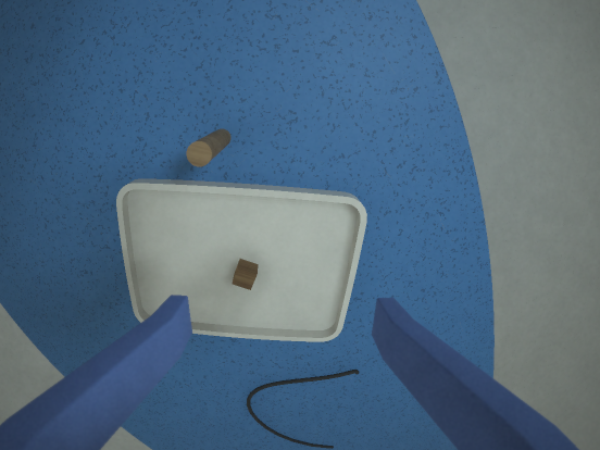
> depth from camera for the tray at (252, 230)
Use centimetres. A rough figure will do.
30cm
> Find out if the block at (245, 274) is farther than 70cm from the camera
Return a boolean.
False
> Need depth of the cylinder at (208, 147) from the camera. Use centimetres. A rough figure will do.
19cm
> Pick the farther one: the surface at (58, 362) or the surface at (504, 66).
The surface at (504, 66)
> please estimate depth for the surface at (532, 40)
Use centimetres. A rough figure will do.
94cm
